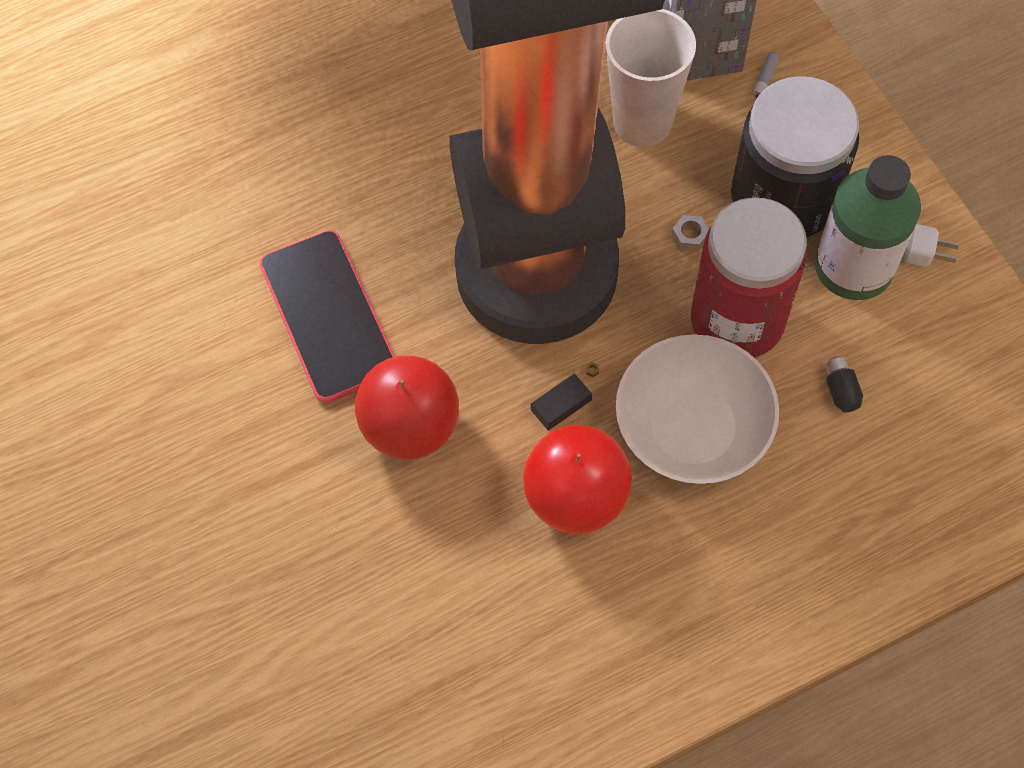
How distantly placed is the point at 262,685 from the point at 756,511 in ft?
1.251

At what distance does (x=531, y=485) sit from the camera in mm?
1078

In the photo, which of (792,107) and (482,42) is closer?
(482,42)

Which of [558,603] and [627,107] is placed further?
[627,107]

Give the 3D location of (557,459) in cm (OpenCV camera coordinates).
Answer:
(3.2, 5.3, 106.7)

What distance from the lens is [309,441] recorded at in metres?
1.153

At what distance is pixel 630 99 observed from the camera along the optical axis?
1193mm

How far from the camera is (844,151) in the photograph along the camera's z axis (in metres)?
1.125

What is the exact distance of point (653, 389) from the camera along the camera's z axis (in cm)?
115.5

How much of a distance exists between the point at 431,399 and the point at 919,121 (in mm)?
1421

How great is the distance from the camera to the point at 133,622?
1.096 meters

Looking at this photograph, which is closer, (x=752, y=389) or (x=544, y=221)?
(x=544, y=221)

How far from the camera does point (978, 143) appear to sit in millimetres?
2259

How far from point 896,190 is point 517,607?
0.404m

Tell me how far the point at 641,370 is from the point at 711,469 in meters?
0.091

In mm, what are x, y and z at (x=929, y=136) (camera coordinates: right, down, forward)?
(625, -371, 2266)

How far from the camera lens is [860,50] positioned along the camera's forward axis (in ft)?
7.658
